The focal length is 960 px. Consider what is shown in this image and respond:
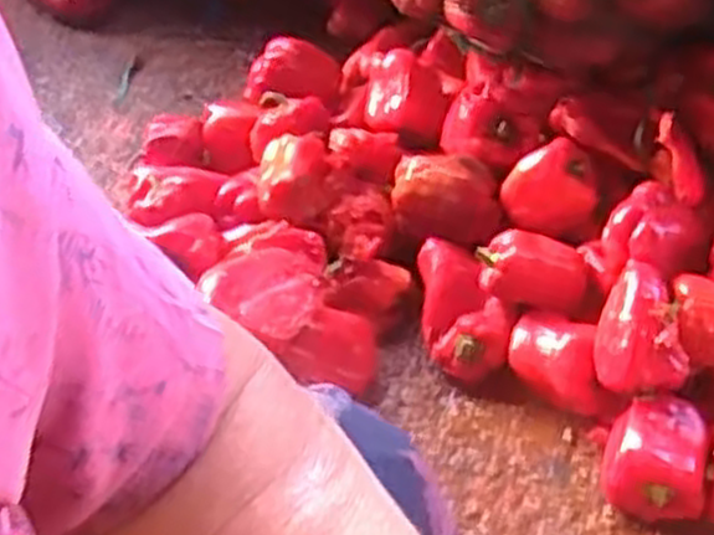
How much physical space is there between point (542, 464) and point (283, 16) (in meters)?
0.78

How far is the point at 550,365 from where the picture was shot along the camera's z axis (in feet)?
2.99

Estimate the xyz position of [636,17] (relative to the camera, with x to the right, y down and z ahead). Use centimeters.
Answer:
(28.4, -25.4, 93.3)

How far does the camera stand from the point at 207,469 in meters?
0.32

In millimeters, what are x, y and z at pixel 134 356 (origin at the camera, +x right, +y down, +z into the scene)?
(-63, 25, 294)

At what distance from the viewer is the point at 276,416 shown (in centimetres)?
33.7

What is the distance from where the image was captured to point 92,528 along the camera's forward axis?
1.055 feet

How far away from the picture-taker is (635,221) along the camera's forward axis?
92.4 centimetres

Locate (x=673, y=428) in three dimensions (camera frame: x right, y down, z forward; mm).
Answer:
(282, 144, 840)

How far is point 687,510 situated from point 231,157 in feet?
2.08

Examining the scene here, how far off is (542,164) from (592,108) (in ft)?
0.32

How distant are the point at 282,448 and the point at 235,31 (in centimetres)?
116.0

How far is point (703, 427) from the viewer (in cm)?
85.3

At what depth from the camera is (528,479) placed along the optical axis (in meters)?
0.90

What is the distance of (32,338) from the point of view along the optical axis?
8.55 inches

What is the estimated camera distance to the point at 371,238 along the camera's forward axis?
1021 mm
